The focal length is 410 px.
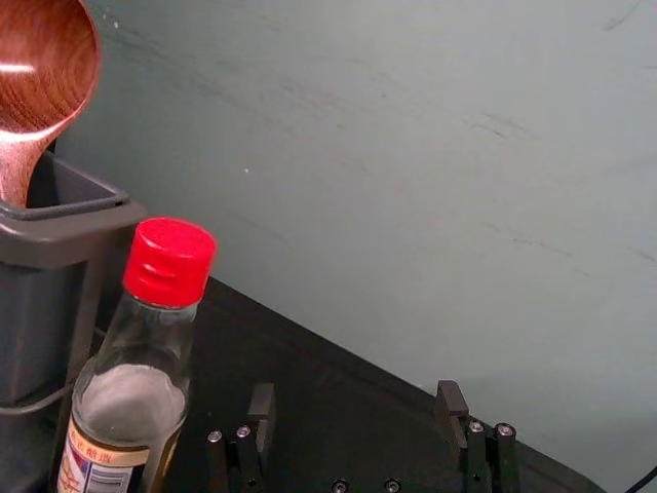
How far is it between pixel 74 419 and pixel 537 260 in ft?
2.11

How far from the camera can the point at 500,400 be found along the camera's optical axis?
0.72 meters

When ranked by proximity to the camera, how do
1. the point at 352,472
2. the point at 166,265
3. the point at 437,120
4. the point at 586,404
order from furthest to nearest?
the point at 586,404
the point at 437,120
the point at 352,472
the point at 166,265

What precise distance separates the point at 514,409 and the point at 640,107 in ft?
1.70

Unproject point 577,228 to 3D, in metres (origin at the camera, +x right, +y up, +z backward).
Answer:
(0.377, 0.028, -0.606)

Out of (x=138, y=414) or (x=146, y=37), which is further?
(x=146, y=37)

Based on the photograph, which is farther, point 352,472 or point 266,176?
point 266,176

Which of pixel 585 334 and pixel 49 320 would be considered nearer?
pixel 49 320

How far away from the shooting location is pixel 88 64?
191mm

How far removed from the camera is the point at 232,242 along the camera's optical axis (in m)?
0.78

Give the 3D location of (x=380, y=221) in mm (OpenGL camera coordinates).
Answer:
(89, 44, -686)

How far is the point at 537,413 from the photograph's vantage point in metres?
0.71

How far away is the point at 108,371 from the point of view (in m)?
0.16

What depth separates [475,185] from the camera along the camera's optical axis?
62.8cm

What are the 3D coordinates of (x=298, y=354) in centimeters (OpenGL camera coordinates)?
(-2.9, -10.4, -39.2)

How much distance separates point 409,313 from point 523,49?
44.4 cm

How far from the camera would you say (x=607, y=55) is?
0.54m

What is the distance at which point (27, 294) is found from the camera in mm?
151

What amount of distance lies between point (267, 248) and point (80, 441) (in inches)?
23.74

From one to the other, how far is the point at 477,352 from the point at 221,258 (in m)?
0.51

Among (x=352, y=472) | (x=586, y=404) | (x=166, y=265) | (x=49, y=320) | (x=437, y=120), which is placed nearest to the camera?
(x=166, y=265)

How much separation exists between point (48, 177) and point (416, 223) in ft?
1.83

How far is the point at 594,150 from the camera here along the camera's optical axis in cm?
57.1
